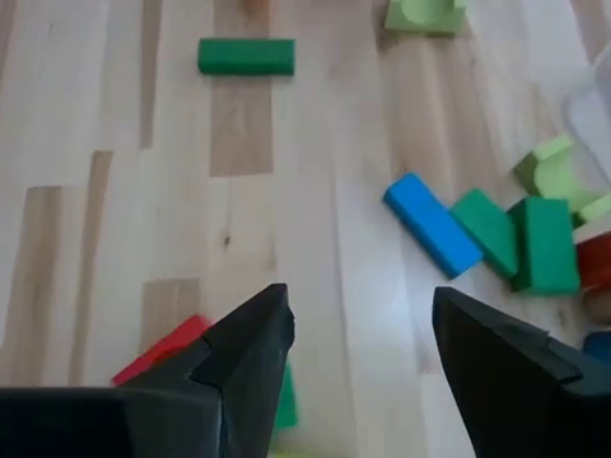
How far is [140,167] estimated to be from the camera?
12.02 inches

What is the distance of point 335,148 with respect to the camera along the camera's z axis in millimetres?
307

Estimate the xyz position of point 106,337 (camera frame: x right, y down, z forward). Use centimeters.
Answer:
(-12.8, 7.0, 26.9)

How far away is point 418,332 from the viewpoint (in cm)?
26.5

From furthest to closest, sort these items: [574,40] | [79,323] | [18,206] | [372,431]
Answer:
1. [574,40]
2. [18,206]
3. [79,323]
4. [372,431]

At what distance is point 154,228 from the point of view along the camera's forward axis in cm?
29.1

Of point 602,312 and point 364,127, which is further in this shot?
point 364,127

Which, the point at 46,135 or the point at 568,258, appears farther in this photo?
the point at 46,135

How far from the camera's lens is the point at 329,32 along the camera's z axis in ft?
1.117

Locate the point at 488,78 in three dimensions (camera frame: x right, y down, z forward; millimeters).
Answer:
(148, -122, 324)

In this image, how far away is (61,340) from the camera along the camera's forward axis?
269 millimetres

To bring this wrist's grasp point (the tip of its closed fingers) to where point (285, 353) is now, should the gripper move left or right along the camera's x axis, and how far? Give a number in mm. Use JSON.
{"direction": "left", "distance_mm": 20}

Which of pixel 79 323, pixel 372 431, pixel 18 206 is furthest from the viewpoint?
pixel 18 206

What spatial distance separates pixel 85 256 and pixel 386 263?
205 millimetres

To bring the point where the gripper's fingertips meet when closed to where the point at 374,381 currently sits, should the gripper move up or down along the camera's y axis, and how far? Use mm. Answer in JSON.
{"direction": "down", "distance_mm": 77}

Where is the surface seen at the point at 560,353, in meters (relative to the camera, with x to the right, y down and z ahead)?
(0.043, 0.021, 0.066)

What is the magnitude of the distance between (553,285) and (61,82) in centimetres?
38.4

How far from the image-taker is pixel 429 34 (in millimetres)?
338

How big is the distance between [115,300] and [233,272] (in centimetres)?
7.9

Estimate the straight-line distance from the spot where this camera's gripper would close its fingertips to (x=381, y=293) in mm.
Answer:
171

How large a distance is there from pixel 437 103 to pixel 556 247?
140 millimetres

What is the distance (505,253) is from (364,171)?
11.3 centimetres

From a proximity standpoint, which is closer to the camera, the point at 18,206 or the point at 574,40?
the point at 18,206

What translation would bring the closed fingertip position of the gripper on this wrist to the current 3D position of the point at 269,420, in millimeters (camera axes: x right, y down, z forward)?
(-23, 20, -24)

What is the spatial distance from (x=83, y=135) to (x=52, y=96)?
1.79 inches

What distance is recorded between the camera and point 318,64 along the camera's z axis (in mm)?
331

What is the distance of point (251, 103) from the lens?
1.052ft
